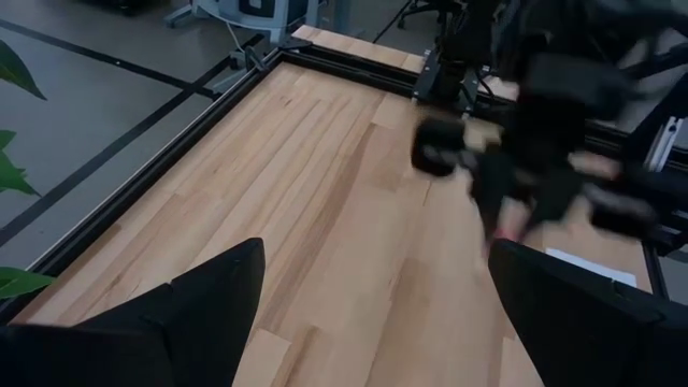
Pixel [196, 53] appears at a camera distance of 2.41 m.
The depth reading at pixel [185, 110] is 1.99 m.
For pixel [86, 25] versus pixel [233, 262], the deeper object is pixel [86, 25].
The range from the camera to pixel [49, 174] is 1.58 m.
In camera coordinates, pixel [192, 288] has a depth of 0.07 m.
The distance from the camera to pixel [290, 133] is 0.63 m.
